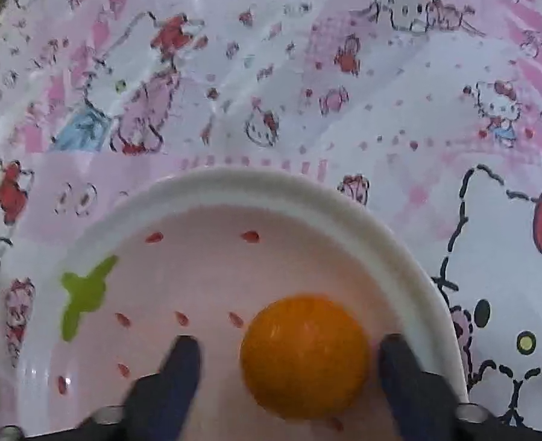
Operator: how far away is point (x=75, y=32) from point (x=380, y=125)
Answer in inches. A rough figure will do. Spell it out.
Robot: eleven inches
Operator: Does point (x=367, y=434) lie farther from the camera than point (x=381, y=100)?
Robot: no
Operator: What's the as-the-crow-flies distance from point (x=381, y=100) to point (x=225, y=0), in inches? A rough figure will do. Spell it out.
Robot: six inches
